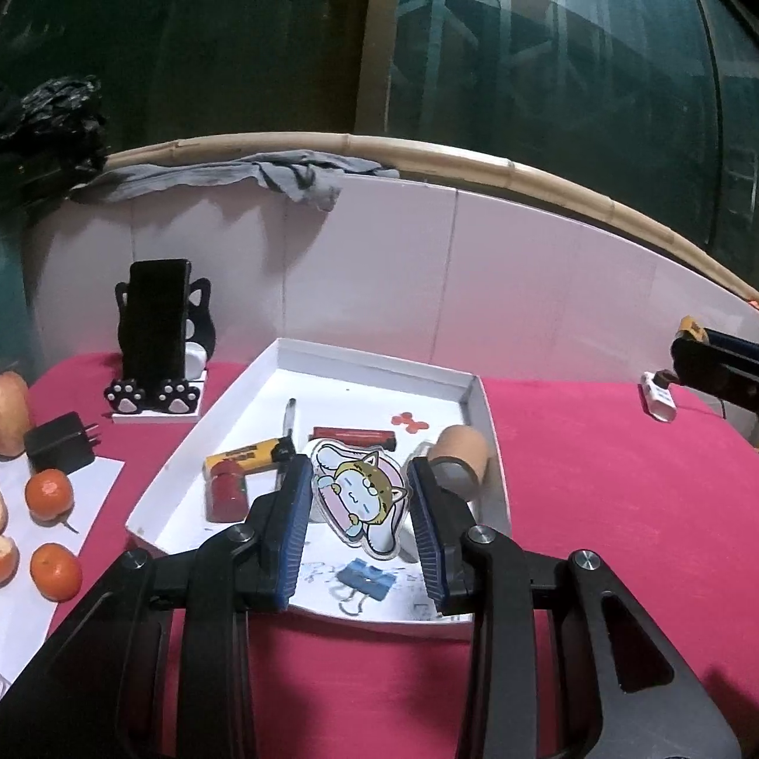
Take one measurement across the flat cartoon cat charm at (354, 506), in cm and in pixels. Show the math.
Physical span: about 3.3 cm
Edge pixels: (349, 546), (363, 447)
Span in the image = sqrt((363 - 349)^2 + (546 - 447)^2) = 100 px
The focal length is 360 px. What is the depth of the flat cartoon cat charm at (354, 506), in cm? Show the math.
Distance from the camera = focal length * physical span / span in the image = 360 * 3.3 / 100 = 11.9 cm
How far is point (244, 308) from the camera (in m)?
0.417
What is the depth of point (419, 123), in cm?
48.7
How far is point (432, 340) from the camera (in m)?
0.462
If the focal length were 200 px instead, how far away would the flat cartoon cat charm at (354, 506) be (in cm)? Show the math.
Distance from the camera = focal length * physical span / span in the image = 200 * 3.3 / 100 = 6.6 cm
